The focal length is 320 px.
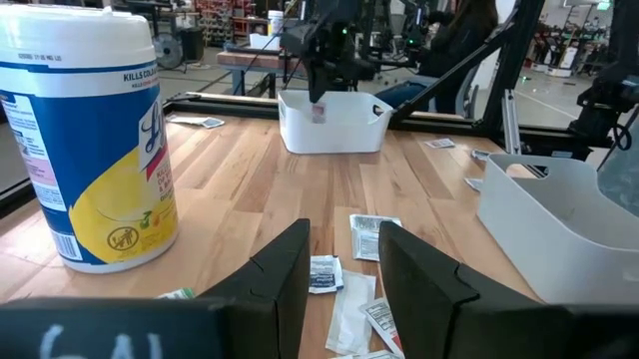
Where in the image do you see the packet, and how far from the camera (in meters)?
(319, 113), 0.643 meters

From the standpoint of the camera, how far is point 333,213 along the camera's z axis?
41.5 cm

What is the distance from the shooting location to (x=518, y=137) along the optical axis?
0.64m

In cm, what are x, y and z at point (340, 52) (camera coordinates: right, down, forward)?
(3.0, -20.8, 51.3)

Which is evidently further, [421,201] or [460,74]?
[460,74]

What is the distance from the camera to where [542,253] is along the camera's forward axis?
30.1cm

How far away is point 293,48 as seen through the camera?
1.733 ft

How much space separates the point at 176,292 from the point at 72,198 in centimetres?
11.3

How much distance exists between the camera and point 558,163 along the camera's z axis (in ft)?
1.36

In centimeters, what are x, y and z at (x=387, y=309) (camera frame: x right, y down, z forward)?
(5.8, 11.2, 28.3)

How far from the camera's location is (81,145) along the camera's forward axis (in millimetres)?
236

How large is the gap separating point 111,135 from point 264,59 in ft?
5.83

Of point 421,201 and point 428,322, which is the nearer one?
point 428,322

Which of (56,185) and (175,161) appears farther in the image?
(175,161)

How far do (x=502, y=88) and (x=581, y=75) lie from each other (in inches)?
181.94

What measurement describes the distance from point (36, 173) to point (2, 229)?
163mm

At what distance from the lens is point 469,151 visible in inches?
25.89

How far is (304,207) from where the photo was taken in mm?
423

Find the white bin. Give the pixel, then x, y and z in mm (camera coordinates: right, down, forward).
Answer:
(329, 135), at (14, -83, 566)
